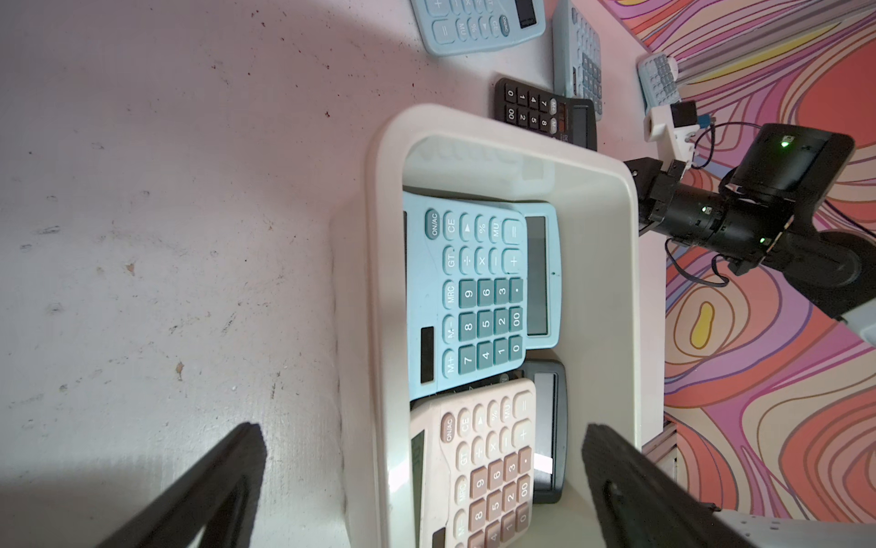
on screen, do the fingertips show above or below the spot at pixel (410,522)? Above.
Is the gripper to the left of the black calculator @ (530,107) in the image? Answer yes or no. Yes.
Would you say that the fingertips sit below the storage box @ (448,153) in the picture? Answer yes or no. Yes.
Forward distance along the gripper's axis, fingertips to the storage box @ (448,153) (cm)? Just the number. 9.8
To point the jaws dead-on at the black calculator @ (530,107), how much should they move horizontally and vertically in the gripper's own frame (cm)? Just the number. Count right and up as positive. (10.5, 8.4)
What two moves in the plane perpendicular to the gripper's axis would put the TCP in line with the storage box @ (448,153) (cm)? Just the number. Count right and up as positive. (0.4, 6.8)
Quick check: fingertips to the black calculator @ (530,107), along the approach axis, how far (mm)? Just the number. 332
